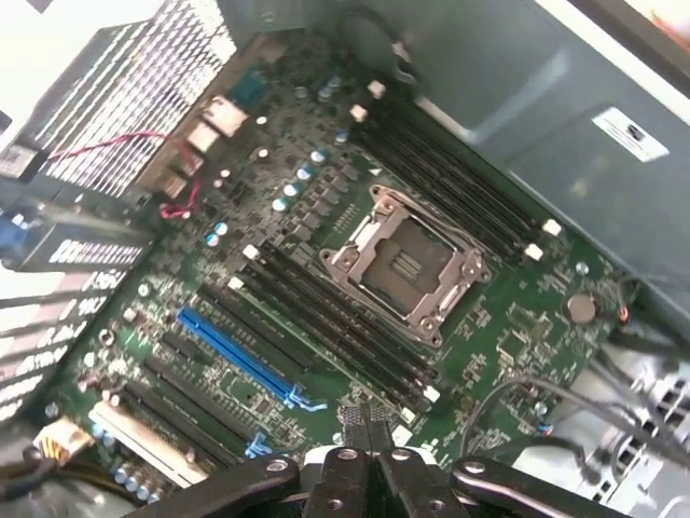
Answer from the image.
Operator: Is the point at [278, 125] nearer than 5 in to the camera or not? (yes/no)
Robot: No.
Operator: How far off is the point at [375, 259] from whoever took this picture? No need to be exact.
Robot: About 11 in.
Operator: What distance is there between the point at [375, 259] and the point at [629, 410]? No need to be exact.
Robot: About 9 in.
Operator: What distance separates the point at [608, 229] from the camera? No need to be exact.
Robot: About 10 in.
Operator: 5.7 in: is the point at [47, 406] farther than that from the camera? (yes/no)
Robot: Yes.
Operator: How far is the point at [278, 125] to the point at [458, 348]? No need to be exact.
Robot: About 8 in.
